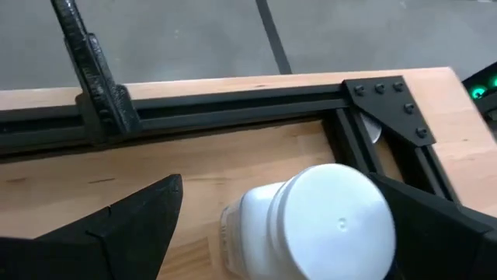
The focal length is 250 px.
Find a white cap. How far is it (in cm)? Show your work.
Position in the image: (335, 229)
Edge pixels: (276, 222), (393, 222)
Size in the image = 393 - 276 = 117 px
True size ≈ 3.8 cm
Distance = focal length * true size / size in the image = 250 * 3.8 / 117 = 8.1 cm
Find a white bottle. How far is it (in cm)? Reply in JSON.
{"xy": [307, 229], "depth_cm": 7.4}
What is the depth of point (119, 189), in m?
0.142
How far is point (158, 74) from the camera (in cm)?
110.3
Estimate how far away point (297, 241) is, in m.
0.072
